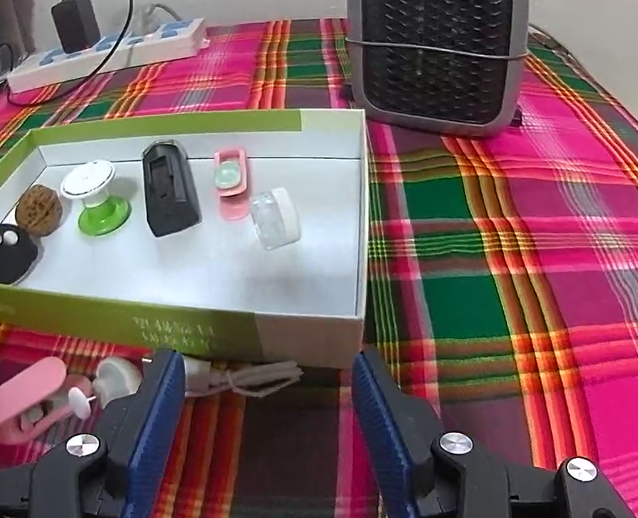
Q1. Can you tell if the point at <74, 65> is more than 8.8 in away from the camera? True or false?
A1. True

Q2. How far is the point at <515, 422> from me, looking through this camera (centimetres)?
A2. Somewhere near 15.3 cm.

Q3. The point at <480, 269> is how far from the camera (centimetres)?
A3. Its depth is about 20.7 cm.

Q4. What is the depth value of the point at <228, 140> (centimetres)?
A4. Roughly 26.3 cm.

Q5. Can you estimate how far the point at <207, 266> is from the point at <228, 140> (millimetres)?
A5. I'd say 93 mm.

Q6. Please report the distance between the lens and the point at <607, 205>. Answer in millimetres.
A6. About 238 mm from the camera.

